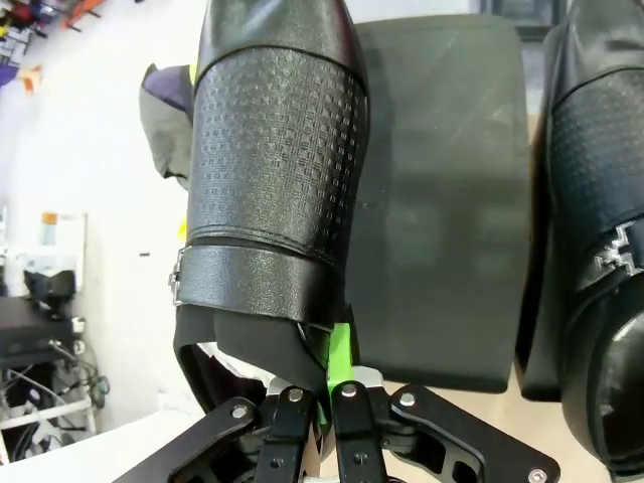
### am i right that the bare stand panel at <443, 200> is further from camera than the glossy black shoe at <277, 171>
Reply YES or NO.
YES.

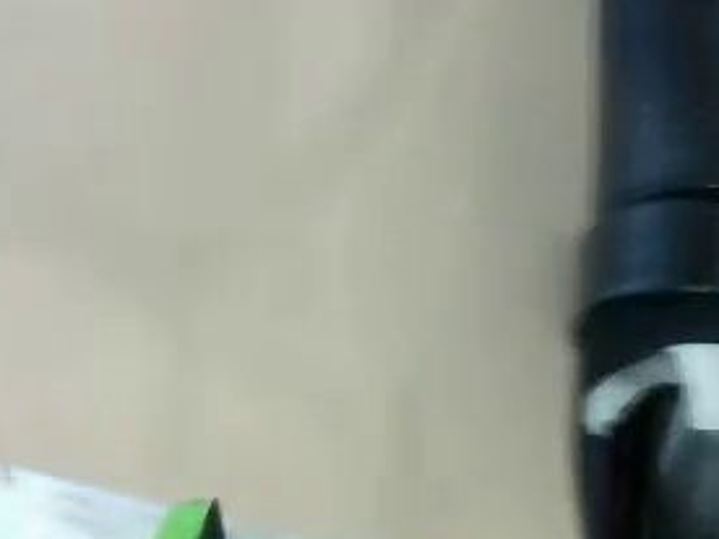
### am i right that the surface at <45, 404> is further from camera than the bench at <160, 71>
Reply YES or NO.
YES.

